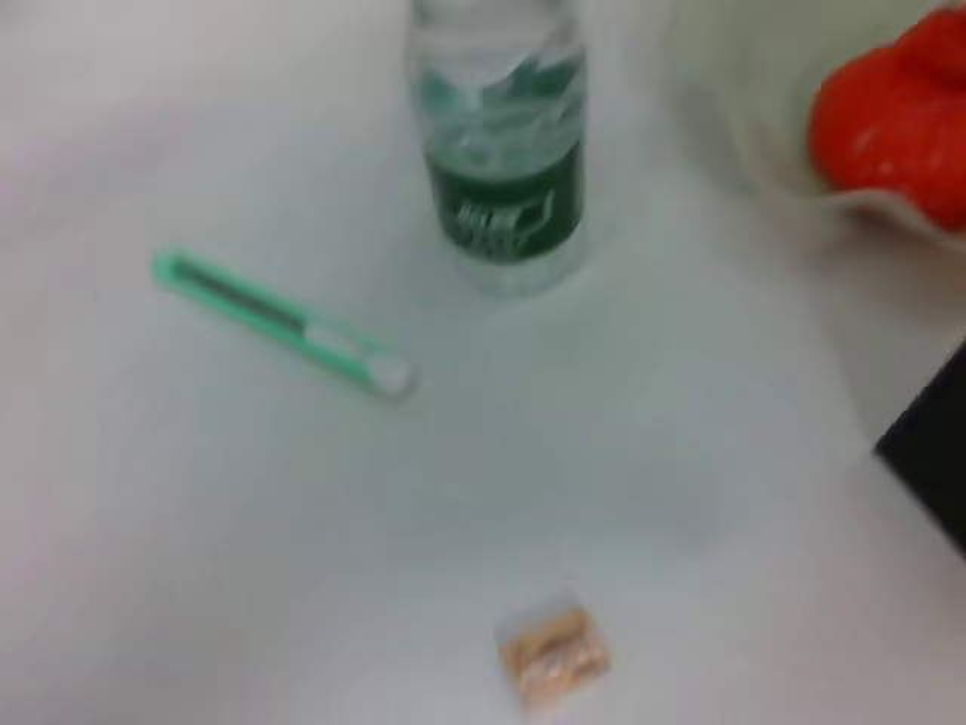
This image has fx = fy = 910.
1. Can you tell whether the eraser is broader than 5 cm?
nope
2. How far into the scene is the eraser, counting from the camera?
30.3 cm
